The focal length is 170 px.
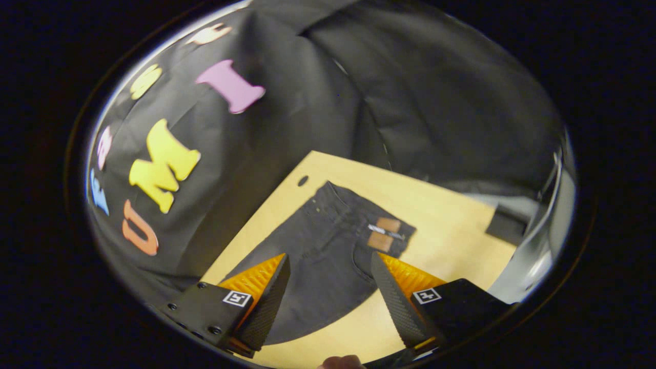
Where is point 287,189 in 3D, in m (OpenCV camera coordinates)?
(-0.156, 0.001, 0.600)

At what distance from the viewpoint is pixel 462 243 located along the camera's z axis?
180mm

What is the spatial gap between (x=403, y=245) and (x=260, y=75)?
0.714m

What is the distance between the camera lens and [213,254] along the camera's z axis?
0.593m

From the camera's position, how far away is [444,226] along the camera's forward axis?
217 mm

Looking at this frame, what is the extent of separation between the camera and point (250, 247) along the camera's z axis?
506 millimetres

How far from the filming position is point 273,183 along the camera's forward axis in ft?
2.101

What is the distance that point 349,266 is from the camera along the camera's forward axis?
0.906 feet

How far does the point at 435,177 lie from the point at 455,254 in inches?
31.16

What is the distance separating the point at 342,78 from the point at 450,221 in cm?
71.1

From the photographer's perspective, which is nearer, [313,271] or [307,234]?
[313,271]

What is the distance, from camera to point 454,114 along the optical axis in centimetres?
45.6

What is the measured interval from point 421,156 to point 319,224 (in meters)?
0.717

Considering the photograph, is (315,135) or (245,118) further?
(315,135)

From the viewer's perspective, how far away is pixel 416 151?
0.772m

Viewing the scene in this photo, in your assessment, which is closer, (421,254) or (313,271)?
(421,254)

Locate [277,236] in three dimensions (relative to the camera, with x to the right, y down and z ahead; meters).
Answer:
(-0.155, 0.161, 0.454)

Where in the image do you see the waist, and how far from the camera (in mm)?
[382, 233], 280 mm
